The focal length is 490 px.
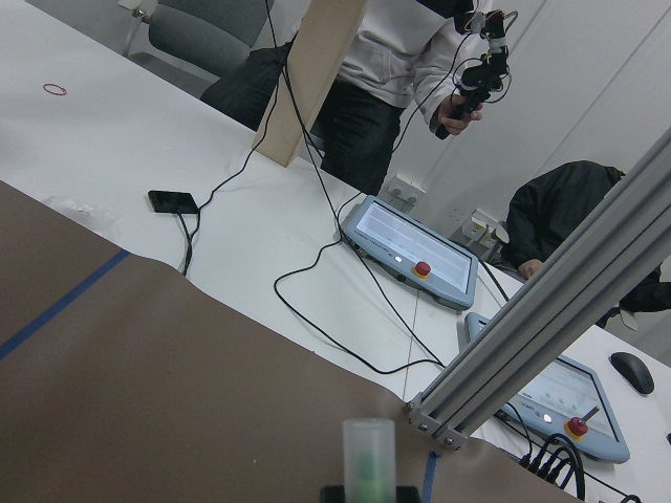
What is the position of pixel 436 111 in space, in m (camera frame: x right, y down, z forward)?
(0.238, -0.335, 1.146)

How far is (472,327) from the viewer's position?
0.909 metres

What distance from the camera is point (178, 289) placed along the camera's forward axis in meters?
0.531

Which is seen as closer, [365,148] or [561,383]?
[561,383]

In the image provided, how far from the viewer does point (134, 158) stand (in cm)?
87.1

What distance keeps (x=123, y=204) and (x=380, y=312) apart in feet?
1.503

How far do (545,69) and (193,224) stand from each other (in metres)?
1.838

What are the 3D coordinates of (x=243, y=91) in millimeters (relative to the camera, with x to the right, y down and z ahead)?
(-234, -413, 1239)

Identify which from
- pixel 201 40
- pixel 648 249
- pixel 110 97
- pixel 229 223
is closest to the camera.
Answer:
pixel 648 249

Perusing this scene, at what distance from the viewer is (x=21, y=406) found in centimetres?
37.1

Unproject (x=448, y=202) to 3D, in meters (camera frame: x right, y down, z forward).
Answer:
(0.565, -0.256, 2.443)

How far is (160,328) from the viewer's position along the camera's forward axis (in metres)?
0.483

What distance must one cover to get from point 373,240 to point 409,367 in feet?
0.940

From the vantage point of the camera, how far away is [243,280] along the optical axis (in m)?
0.758

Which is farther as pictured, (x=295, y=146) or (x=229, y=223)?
(x=295, y=146)

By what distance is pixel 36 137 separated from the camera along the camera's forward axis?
0.789 meters

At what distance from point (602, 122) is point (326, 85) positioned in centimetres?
161.4

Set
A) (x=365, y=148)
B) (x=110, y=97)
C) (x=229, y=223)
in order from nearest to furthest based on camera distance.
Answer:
(x=229, y=223), (x=110, y=97), (x=365, y=148)

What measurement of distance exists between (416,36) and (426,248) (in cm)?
58.8

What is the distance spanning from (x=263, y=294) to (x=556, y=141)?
1.896 metres

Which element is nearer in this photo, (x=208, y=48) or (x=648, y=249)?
(x=648, y=249)

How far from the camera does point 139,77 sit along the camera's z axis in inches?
44.27

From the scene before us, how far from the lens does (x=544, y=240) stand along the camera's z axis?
66.45 inches
